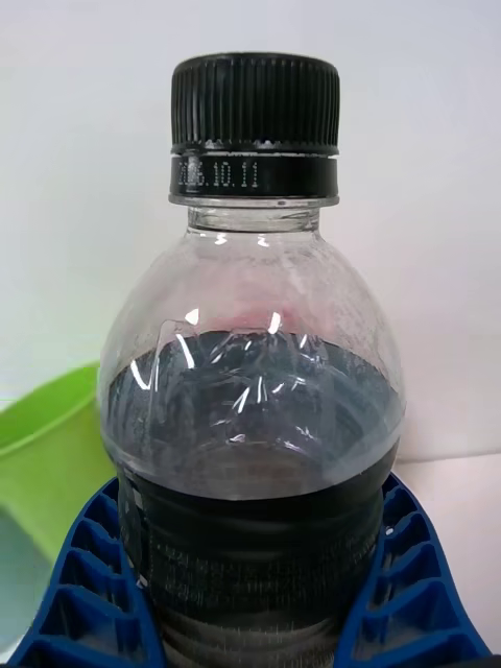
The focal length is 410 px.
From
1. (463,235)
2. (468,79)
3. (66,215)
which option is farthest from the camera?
(66,215)

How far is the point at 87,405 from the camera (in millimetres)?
358

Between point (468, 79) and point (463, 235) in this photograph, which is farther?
point (463, 235)

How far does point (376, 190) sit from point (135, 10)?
0.808 feet

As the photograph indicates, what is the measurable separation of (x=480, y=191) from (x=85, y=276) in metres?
0.39

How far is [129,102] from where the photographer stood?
0.36 meters

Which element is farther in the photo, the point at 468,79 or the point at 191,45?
the point at 191,45

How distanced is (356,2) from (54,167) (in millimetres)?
303

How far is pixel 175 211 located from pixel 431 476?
37.1 cm

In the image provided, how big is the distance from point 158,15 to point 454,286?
0.33 metres

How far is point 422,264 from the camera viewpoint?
34.9 centimetres

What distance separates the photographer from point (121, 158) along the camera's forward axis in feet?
1.26

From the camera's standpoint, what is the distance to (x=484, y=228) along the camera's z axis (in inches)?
12.67

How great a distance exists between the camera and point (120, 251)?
42.8cm

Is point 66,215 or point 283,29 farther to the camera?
point 66,215

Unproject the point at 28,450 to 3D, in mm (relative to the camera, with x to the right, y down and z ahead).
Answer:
(-182, 95, 340)

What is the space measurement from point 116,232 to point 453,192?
1.023ft

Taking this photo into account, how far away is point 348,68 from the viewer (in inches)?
11.90

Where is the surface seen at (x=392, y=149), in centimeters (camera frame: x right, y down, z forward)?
(11.4, -14.6, 31.7)

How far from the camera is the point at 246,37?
1.036 ft

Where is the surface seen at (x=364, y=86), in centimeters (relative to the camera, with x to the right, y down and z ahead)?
(8.9, -18.8, 30.4)

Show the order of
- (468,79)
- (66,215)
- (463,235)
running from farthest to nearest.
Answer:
1. (66,215)
2. (463,235)
3. (468,79)

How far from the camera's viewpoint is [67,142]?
0.39 m
